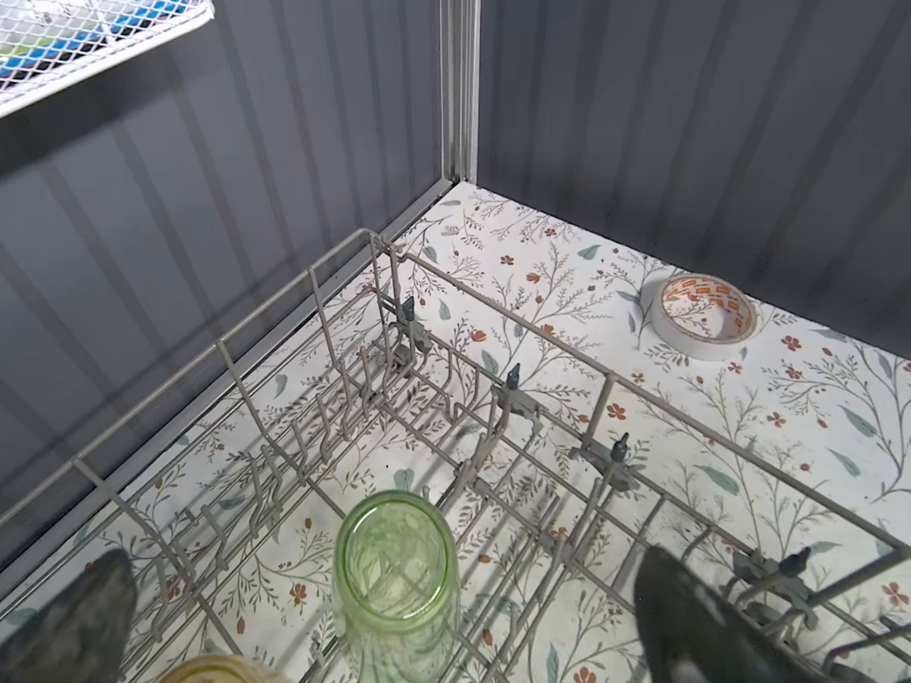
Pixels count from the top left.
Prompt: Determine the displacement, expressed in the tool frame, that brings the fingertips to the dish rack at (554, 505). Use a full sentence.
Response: Using the gripper's own axes, the move from the fingertips to the dish rack at (554, 505) is 142 millimeters right, 241 millimeters down and 228 millimeters forward.

